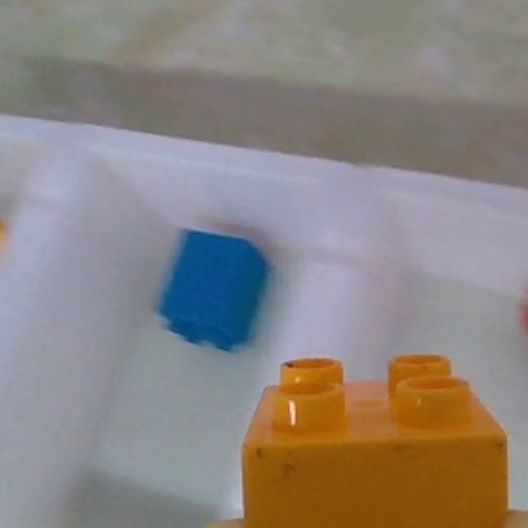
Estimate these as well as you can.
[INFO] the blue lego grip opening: 3.8 cm
